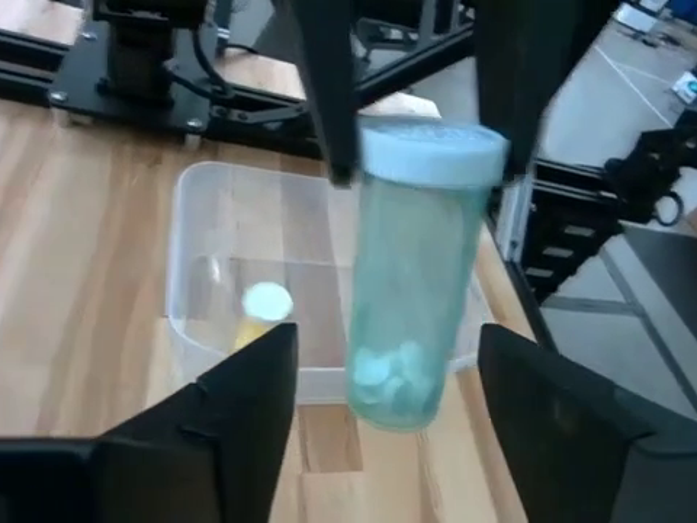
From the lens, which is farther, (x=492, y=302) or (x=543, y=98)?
(x=492, y=302)

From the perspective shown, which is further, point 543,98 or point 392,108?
point 392,108

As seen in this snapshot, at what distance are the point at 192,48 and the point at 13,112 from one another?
0.520ft

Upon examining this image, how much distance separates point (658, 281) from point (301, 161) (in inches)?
89.95

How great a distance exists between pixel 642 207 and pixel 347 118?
24.56 inches

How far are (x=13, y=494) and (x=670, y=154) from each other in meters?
0.66

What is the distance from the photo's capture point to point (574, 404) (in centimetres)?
7.0

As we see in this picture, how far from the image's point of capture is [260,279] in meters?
0.35

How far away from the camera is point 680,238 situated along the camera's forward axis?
2.51 metres

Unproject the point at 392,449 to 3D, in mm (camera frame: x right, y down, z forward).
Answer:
(29, 121, 300)

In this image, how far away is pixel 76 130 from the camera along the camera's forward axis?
1.277ft

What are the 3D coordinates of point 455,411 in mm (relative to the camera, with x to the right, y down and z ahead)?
(76, 107, 333)

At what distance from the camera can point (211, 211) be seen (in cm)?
37.8

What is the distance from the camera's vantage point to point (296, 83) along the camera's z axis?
1.682 feet

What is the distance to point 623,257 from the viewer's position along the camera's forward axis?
86.68 inches

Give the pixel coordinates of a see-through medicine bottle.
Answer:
(411, 291)

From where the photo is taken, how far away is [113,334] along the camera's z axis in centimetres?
29.0

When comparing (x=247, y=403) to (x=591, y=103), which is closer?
(x=247, y=403)
